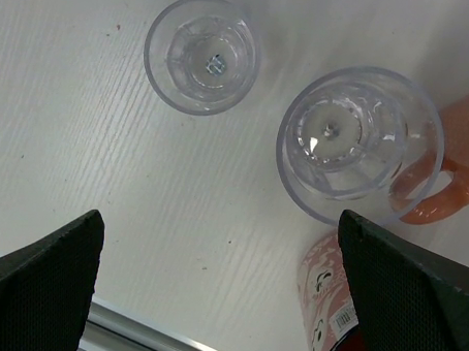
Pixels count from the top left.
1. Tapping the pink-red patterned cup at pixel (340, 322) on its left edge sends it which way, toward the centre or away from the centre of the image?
away from the centre
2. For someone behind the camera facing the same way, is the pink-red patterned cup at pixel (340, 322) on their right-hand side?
yes
